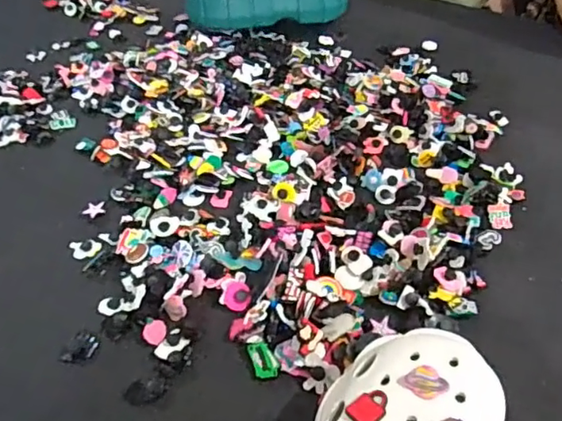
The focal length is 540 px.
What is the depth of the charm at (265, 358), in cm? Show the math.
Edges: (257, 342), (270, 379)
Physical span ≈ 3.3 cm
Apparent span = √((270 - 257)² + (379 - 342)²) = 39 px
Depth = focal length × physical span / apparent span = 540 × 3.3 / 39 = 45.7 cm
